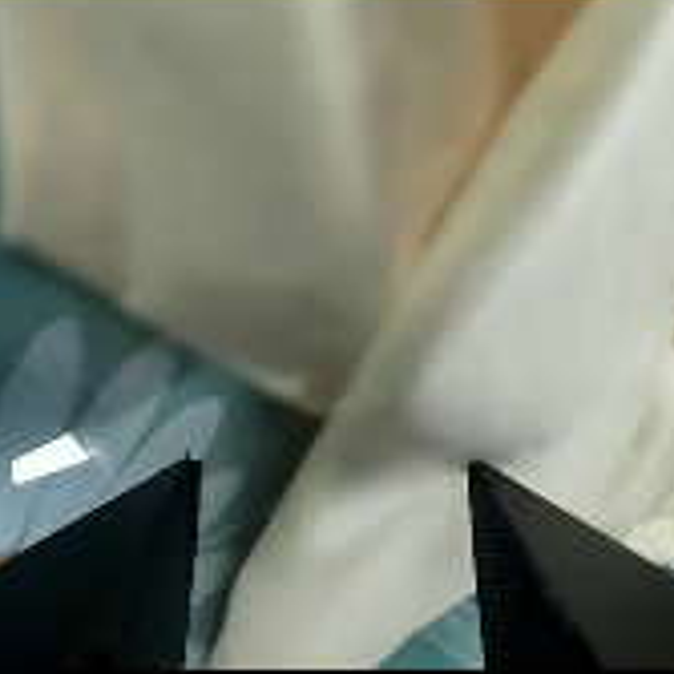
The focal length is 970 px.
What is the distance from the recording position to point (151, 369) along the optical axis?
17.7 centimetres

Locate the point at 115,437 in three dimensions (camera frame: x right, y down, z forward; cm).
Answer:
(-4.0, 1.8, 17.7)

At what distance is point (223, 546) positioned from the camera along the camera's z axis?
0.681 ft

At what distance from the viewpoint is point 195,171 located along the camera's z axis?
0.166 meters

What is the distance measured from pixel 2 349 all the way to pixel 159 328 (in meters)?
0.030

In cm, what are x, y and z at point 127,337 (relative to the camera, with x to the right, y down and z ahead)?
(-3.7, 0.0, 17.1)

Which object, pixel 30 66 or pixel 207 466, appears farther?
pixel 207 466

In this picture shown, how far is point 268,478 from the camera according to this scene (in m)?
0.210

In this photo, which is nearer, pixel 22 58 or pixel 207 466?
pixel 22 58

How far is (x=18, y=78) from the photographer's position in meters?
0.140

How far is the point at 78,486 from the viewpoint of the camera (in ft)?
0.573

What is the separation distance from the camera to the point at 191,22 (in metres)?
0.155

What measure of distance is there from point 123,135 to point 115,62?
0.011m

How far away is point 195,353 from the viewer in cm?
18.3

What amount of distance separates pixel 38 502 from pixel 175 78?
76mm

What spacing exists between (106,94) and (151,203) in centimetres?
2.0

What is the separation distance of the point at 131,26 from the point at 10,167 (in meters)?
0.029

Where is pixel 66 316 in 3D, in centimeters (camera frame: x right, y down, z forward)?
(-4.4, -0.3, 16.0)

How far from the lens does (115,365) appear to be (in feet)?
0.560
